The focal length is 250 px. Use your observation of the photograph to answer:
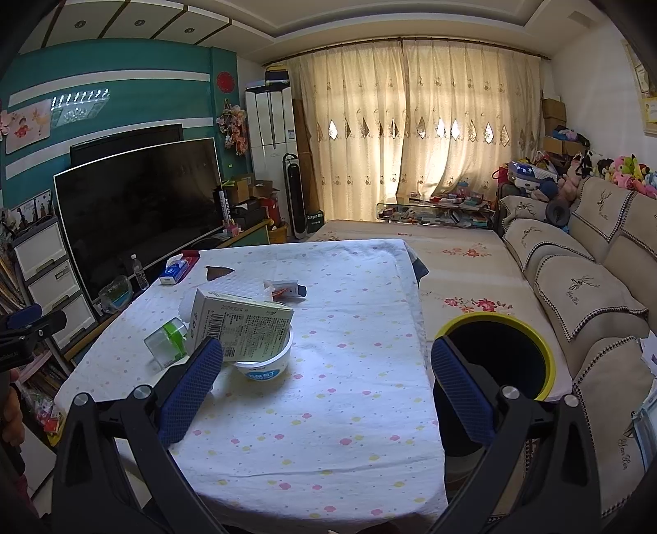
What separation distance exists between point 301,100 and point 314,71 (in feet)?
1.39

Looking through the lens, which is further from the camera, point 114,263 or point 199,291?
point 114,263

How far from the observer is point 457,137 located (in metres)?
2.20

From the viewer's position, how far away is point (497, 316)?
399 mm

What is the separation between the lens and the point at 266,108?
2277 millimetres

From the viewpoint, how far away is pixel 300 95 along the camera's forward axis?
100.17 inches

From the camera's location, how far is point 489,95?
1.80 metres

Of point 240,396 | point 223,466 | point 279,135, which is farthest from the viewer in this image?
point 279,135

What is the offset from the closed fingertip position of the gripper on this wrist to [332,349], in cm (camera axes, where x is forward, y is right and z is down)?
(20.2, 0.8, 7.3)

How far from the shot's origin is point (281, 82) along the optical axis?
2176 mm

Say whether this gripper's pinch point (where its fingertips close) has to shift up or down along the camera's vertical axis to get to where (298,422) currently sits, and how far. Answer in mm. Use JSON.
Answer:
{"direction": "down", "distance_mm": 128}

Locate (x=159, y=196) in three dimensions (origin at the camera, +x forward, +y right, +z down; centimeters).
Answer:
(153.5, -125.0, -54.4)

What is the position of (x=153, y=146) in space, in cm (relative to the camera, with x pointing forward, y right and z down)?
(137.4, -126.9, -90.6)

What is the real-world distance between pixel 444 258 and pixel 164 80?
278.0cm

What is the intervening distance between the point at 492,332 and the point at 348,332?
0.978 feet

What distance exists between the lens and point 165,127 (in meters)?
1.50

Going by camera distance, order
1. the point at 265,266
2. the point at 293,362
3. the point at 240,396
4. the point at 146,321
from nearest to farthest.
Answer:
the point at 240,396 < the point at 293,362 < the point at 146,321 < the point at 265,266

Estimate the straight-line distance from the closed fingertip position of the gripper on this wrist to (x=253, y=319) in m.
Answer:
0.15

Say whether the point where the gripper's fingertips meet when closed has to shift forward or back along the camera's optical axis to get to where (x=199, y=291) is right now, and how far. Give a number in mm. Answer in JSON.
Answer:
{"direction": "forward", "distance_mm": 101}

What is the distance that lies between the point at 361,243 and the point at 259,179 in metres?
2.34

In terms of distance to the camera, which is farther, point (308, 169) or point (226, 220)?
point (308, 169)

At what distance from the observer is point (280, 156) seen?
2.53 metres

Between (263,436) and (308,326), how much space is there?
19.1cm

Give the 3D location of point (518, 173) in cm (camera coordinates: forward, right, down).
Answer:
(163.5, 169.2, -84.5)

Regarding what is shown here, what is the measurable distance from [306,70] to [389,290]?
3135mm

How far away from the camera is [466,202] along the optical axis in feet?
7.42

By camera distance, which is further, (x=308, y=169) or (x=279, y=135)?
(x=308, y=169)
